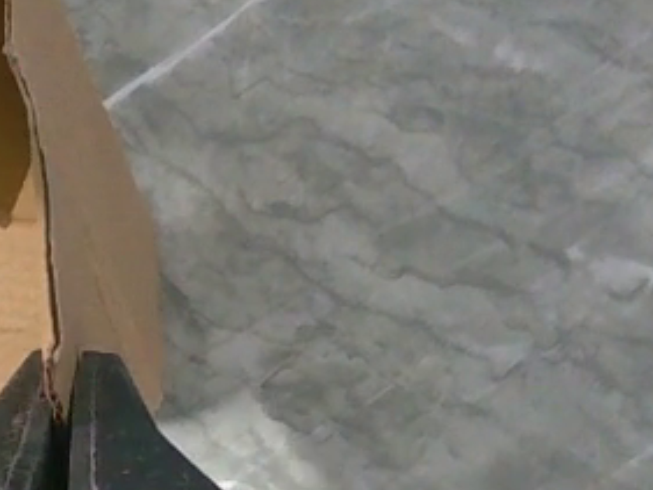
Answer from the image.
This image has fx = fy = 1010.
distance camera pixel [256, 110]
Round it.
~9 inches.
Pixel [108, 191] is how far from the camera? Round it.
~7 inches.
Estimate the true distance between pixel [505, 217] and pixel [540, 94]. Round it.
~1 inch.
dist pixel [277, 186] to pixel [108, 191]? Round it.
~2 inches.
